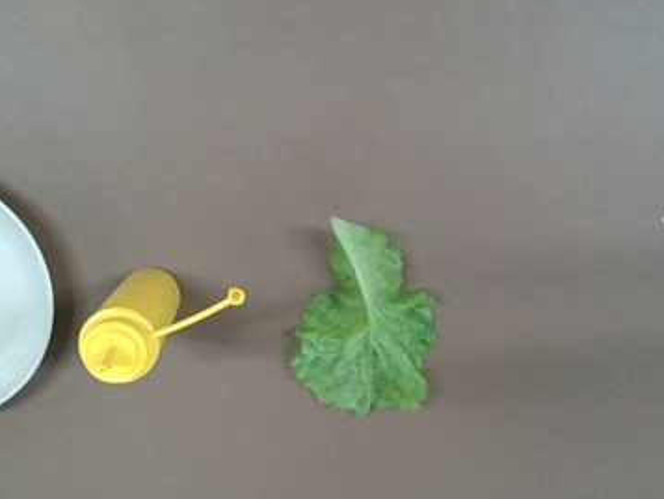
The distance from the camera to the point at (114, 226) is 55.5 centimetres.
A straight line from the point at (551, 438) to the point at (121, 69) would be 45.7 centimetres long.
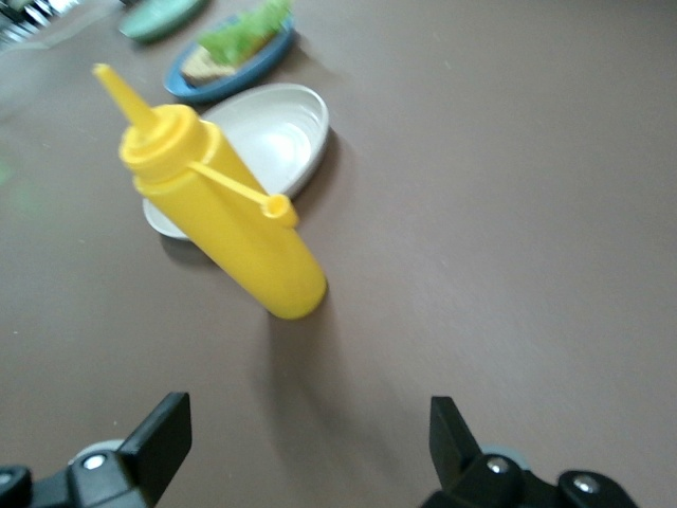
The distance from the camera to the point at (237, 471) is 23.3 centimetres.
A straight line from the point at (126, 28) to the point at (365, 42) would be 58.7 centimetres long.
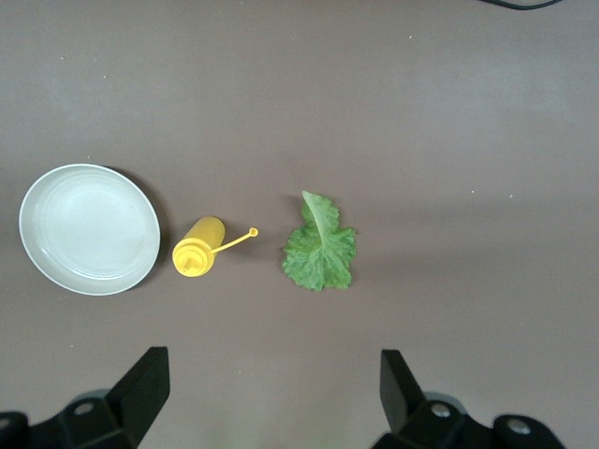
The distance from the camera to the point at (165, 183) is 53.7 centimetres.
A straight line from the point at (166, 301) to the point at (431, 200) would be 45.2 centimetres long.
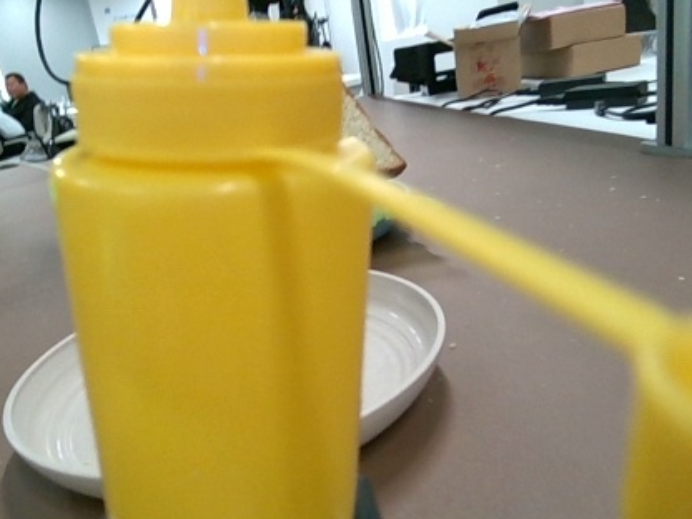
The distance from the camera to the point at (173, 356) is 8.0 centimetres.
A straight line from the point at (173, 356) to the point at (263, 366) would be 1.1 centimetres long.
